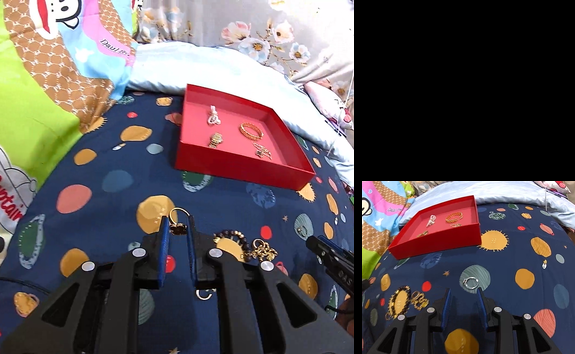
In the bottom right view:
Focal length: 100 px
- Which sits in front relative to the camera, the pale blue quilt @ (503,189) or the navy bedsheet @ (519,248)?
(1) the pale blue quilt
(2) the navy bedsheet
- (2) the navy bedsheet
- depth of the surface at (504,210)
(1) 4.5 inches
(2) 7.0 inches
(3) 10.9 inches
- (3) 10.9 inches
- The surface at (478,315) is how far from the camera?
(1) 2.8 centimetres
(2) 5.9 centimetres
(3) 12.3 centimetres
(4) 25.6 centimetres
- (3) 12.3 centimetres
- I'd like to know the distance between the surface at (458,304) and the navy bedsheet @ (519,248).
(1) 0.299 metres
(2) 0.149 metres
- (2) 0.149 metres
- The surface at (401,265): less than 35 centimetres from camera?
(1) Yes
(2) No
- (1) Yes
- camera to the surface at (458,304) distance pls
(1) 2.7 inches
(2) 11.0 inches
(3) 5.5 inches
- (3) 5.5 inches
